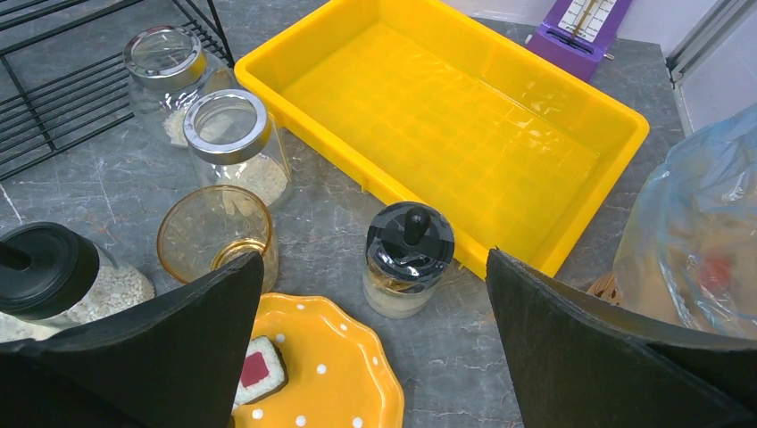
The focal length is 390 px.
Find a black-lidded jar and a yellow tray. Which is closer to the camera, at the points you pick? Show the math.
Black-lidded jar: at (411, 238), depth ≈ 25.8 cm
Yellow tray: at (455, 124), depth ≈ 45.5 cm
Depths: 25.8 < 45.5
Closer to the camera: black-lidded jar
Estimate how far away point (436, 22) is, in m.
0.47
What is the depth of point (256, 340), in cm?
30.6
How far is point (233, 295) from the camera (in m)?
0.12
